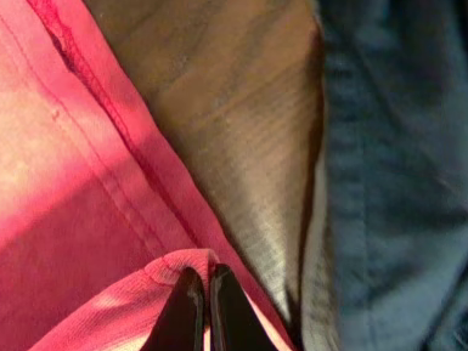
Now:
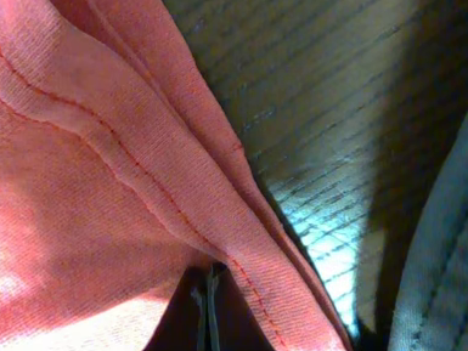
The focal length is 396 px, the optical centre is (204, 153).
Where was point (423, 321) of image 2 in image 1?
[313, 307]
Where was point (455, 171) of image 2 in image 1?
[314, 229]
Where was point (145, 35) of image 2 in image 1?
[162, 172]
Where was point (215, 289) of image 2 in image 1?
on the gripper
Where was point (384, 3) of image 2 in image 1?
[275, 150]
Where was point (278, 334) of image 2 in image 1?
hidden
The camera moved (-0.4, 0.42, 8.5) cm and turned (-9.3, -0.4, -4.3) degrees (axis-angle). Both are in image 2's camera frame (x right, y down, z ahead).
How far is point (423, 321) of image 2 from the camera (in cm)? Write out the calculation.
Match in image 1: (313, 307)
Lens distortion: small
Without the rotation = (313, 307) rotated by (9.3, 0.4, 4.3) degrees = (302, 244)
Parallax in x = 302 - 423 = -121 px
Pixels from centre = 302 - 204 = 98 px
Depth = (focal length × move right - pixels from centre × move ahead) / parallax = (396 × (-0.4) - 98 × 8.5) / (-121) = (-158.4 - 833) / (-121) = -991.4 / (-121) = 8.2 cm
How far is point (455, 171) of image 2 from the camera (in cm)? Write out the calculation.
Match in image 1: (314, 229)
Lens distortion: small
Without the rotation = (314, 229) rotated by (9.3, 0.4, 4.3) degrees = (311, 172)
Parallax in x = 311 - 455 = -144 px
Pixels from centre = 311 - 204 = 107 px
Depth = (focal length × move right - pixels from centre × move ahead) / parallax = (396 × (-0.4) - 107 × 8.5) / (-144) = (-158.4 - 909.5) / (-144) = -1067.9 / (-144) = 7.4 cm
